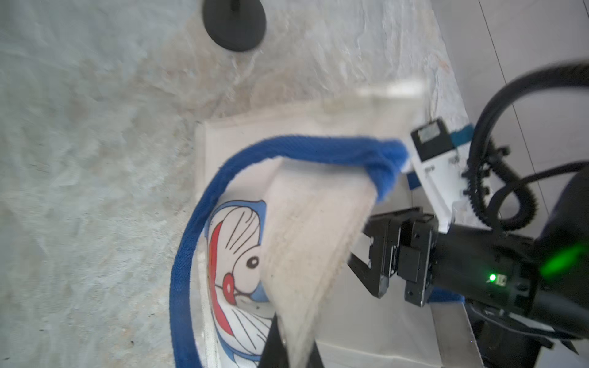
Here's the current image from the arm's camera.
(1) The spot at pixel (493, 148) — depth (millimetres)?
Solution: Looks like 157 mm.
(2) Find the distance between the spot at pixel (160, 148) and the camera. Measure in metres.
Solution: The camera is 0.329 m from the spot at pixel (160, 148).
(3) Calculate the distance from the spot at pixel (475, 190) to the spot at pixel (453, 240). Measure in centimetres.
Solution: Estimated: 4.1 cm.
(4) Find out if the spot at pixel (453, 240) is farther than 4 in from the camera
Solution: Yes
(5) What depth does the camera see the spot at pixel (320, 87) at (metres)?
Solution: About 0.401 m from the camera.
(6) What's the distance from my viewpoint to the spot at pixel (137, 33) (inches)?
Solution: 13.2 in or so.
